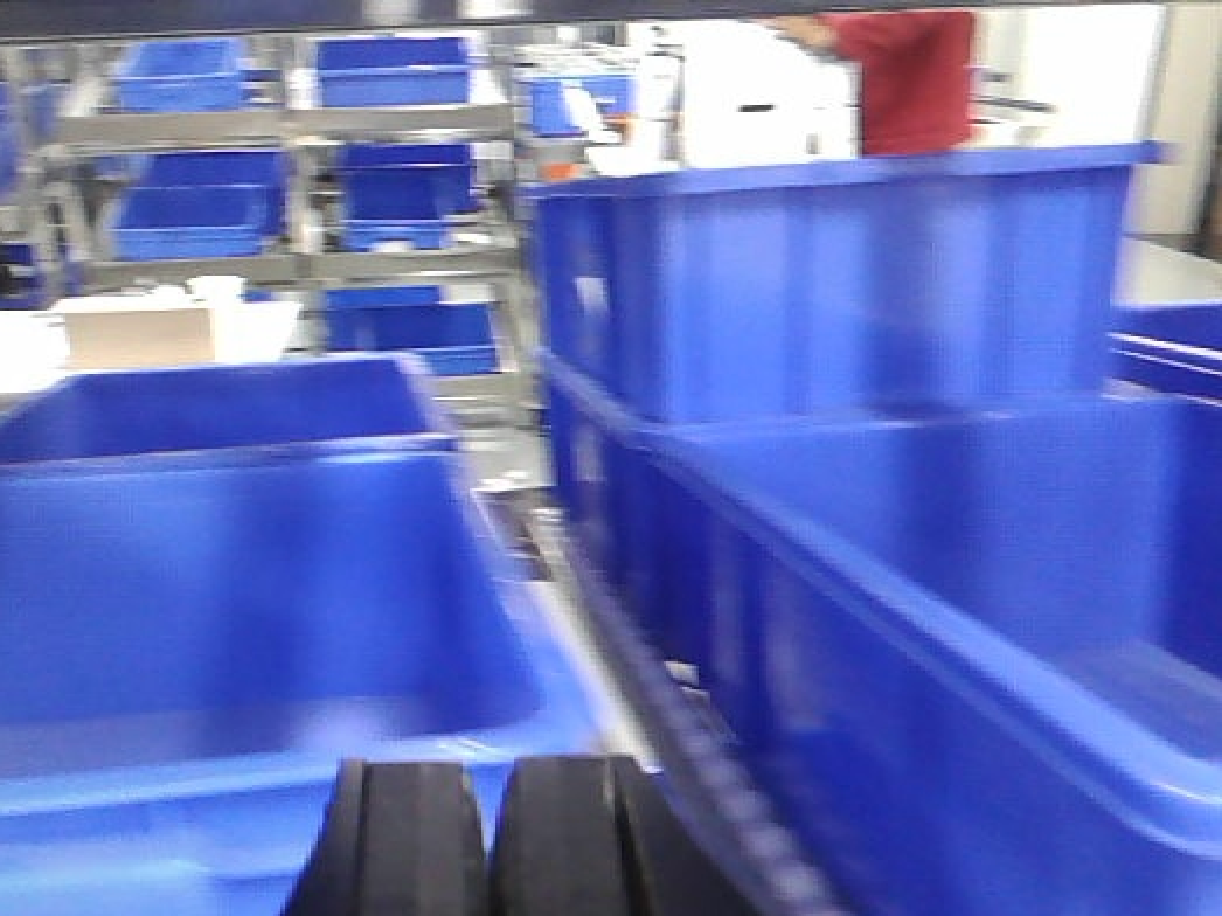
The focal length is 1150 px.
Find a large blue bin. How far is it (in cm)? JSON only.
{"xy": [1024, 865], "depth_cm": 36.3}
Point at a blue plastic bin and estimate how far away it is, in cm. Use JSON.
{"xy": [727, 293], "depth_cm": 71.3}
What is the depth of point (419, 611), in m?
0.71
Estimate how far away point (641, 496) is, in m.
0.74
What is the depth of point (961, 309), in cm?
71.4
